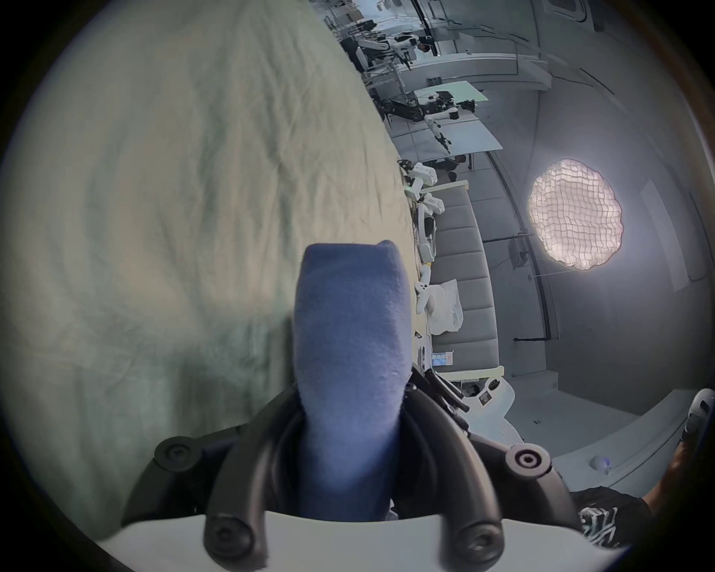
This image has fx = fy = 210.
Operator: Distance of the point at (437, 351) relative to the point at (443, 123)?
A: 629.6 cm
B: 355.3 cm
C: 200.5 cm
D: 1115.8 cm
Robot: B: 355.3 cm
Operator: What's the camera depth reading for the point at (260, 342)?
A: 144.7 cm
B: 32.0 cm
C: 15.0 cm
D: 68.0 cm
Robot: C: 15.0 cm
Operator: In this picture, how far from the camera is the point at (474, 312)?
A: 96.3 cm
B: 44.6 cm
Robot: A: 96.3 cm
